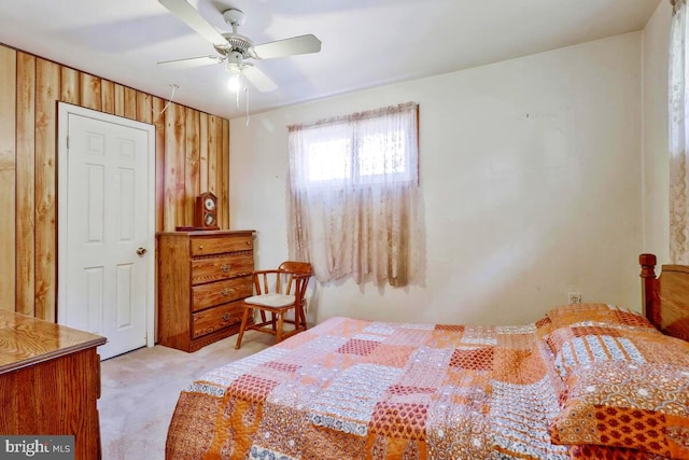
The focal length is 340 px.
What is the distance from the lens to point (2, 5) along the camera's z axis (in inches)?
78.9

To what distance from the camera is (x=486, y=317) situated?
282 centimetres

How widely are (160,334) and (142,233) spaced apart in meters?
1.01

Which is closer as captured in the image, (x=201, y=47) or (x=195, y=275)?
(x=201, y=47)

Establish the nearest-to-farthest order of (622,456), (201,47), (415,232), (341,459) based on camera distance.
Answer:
(622,456) < (341,459) < (201,47) < (415,232)

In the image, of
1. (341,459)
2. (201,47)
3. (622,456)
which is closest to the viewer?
(622,456)

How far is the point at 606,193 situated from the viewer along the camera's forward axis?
2.45 meters

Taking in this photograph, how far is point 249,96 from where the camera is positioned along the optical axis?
3436mm

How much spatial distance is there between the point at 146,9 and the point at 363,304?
275cm

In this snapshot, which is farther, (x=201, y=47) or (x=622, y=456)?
(x=201, y=47)

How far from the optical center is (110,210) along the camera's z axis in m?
3.04

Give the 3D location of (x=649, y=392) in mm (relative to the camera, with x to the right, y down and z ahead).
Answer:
(813, 433, 911)

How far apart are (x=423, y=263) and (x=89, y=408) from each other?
2475mm

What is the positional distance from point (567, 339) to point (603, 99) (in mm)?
1964

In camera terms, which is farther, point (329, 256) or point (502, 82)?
point (329, 256)

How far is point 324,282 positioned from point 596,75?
2.81 metres

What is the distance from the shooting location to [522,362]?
1.58m

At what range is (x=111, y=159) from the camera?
3.05m

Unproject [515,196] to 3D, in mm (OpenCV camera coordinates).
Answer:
(1351, -264, 2709)

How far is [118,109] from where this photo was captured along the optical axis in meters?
3.10

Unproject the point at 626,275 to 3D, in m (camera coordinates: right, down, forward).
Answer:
(1.98, 0.32, 2.41)

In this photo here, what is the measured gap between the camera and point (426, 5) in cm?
203

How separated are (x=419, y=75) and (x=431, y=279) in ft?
5.86
